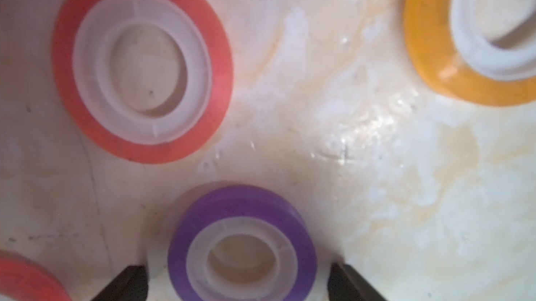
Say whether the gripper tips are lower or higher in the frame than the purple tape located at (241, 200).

Lower.

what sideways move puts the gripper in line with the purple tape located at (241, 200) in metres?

0.002 m to the right.

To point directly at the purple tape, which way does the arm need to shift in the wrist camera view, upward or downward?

Up.

